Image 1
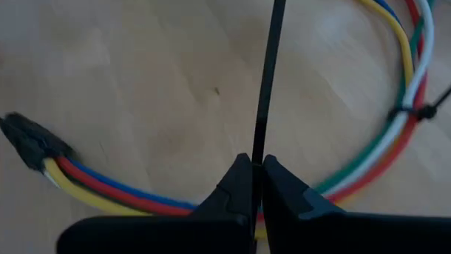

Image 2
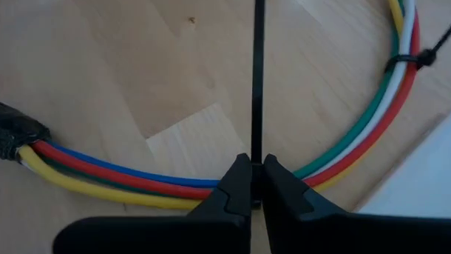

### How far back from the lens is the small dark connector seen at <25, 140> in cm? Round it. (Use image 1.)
14 cm.

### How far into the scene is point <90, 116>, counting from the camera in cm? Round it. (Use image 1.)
16 cm.

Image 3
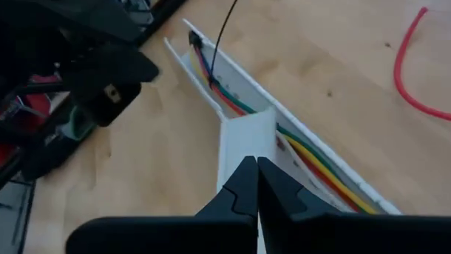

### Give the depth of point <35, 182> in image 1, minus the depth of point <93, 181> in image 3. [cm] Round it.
-28 cm.

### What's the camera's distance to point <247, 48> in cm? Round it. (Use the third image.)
35 cm.

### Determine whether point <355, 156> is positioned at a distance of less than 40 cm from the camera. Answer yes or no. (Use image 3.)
Yes.

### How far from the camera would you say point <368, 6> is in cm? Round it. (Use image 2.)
15 cm.

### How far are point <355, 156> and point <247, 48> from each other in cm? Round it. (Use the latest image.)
22 cm.

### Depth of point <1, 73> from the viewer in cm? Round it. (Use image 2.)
12 cm.

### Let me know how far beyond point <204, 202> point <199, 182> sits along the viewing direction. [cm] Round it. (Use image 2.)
4 cm.

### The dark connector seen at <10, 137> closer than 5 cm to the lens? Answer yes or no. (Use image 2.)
No.

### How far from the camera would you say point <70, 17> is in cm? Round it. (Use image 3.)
14 cm.

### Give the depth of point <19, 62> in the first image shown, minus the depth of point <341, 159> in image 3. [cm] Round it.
-4 cm.

